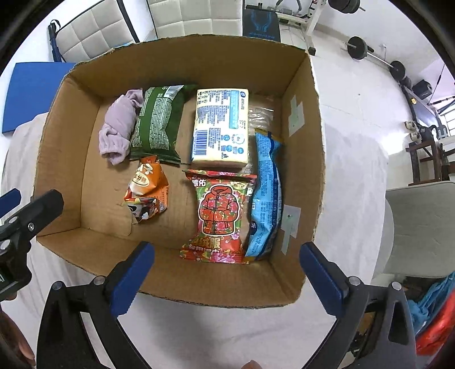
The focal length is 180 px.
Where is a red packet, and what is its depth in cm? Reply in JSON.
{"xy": [220, 214], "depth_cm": 17.4}
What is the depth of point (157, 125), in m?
0.17
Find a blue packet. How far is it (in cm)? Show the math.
Location: (266, 196)
Edge pixels: (252, 195), (281, 198)
Size in pixels = √((281 - 252)² + (198 - 195)²) = 29 px
True size ≈ 3.1 cm
Distance = focal length × true size / size in pixels = 180 × 3.1 / 29 = 19.2 cm
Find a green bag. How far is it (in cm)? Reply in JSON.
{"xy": [158, 125], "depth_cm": 16.8}
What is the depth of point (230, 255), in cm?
17.3
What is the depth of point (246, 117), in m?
0.16
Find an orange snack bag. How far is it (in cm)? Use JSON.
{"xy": [145, 189], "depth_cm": 16.6}
